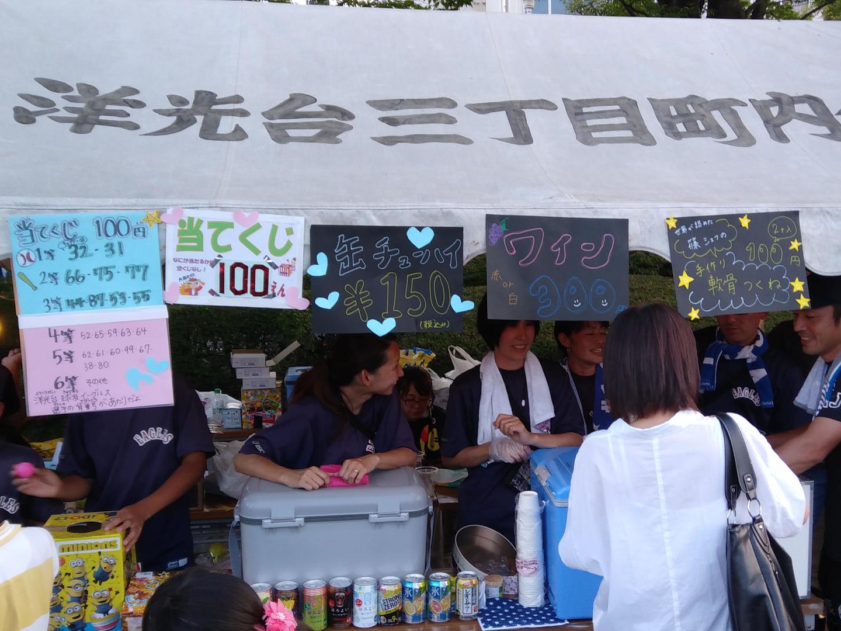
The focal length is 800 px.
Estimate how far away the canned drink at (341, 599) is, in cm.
250.2
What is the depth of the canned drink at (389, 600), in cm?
249.2
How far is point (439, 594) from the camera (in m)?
2.527
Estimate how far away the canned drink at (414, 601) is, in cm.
251.6
